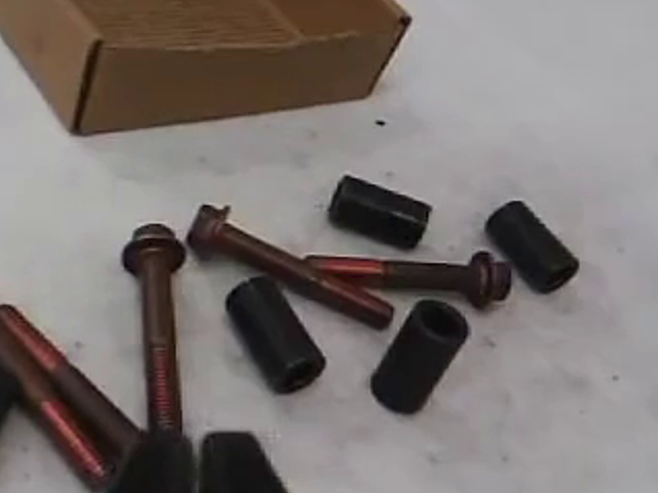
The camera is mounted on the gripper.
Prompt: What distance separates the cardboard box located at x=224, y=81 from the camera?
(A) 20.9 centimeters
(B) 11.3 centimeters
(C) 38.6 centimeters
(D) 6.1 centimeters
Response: C

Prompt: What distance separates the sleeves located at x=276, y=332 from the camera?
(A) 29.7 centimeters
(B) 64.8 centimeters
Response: A

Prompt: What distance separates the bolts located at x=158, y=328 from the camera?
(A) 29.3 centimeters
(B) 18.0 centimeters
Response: A

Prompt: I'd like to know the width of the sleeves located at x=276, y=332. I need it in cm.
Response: 1.8 centimeters.

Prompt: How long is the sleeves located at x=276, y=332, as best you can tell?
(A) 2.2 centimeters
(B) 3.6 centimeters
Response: B

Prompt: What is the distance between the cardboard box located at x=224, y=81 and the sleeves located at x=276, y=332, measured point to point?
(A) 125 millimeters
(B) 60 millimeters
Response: A

